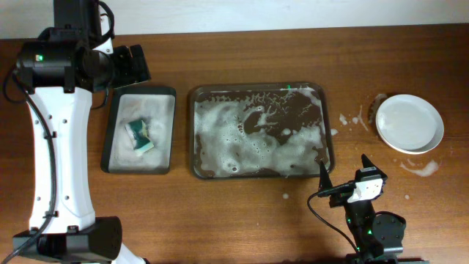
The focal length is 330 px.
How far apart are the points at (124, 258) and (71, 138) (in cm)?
27.4
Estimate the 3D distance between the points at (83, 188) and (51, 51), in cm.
17.8
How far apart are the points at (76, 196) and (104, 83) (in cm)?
21.6
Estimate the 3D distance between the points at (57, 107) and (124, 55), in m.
0.211
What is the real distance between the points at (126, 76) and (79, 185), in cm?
23.8
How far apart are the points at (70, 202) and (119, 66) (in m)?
0.275
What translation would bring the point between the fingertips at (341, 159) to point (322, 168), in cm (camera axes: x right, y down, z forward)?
-5.1, 1.8, -2.0
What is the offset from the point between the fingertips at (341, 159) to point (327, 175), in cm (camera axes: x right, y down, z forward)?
-4.5, 3.2, -4.1
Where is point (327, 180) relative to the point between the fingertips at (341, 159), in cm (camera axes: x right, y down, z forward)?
-4.8, 4.1, -5.2
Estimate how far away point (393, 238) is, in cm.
58.8
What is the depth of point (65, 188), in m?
0.409
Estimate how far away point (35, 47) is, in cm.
42.0
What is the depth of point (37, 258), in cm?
43.4
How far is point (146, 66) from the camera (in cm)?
61.6
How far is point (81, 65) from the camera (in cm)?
42.6
